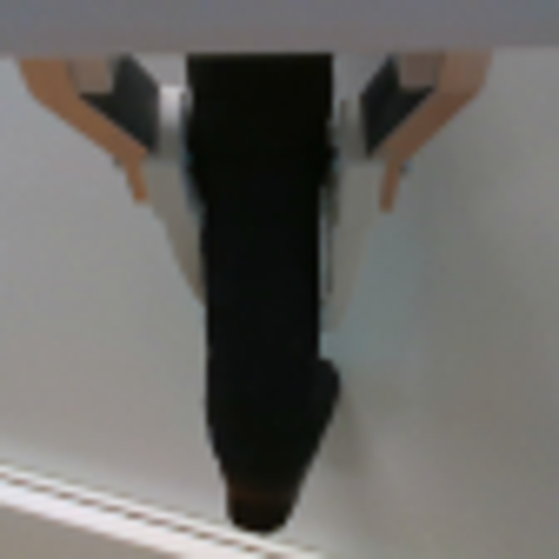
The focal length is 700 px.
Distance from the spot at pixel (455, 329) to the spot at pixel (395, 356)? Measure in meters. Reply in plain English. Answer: I'd say 0.027 m.
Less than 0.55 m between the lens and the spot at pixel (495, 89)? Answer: Yes.
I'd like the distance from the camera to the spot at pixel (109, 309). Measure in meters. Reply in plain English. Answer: The depth is 0.305 m.
